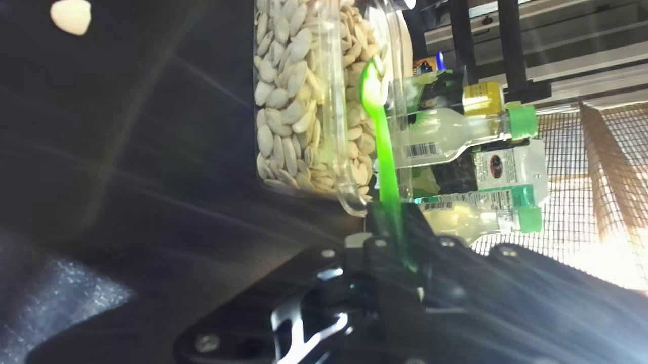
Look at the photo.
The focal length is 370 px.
What depth would a depth sensor at the camera report for the surface at (551, 225)? Report lengths in mm. Answer in JSON.
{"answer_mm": 1710}
At what distance from the camera does the spoon at pixel (386, 152) appear? Report lengths in mm. Answer in JSON.
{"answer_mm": 180}
From where the camera sits, does the surface at (483, 49) lie nearer than the surface at (373, 294)? Answer in JSON.
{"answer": false}
Can you measure the surface at (228, 230) to the spoon at pixel (386, 152)? Report lengths in mm. Answer in JSON.
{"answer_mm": 95}
Say the depth of the surface at (166, 269). Report lengths in mm. Answer in JSON.
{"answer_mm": 163}
